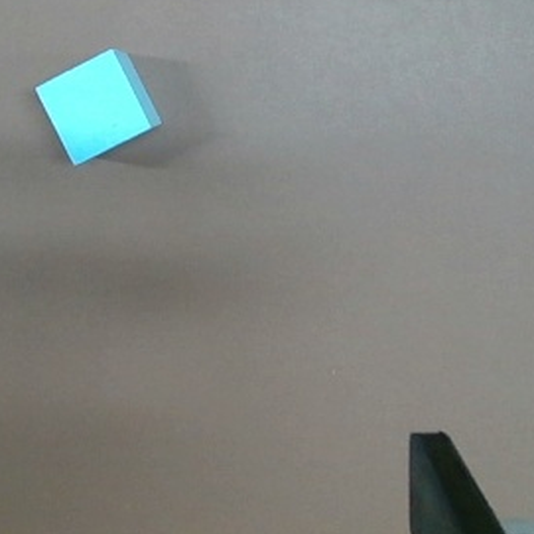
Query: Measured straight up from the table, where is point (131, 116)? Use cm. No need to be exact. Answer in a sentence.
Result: It's 6 cm up.
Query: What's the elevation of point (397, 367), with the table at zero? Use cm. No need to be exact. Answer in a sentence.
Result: It's 0 cm up.
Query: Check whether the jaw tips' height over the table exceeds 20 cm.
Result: Yes.
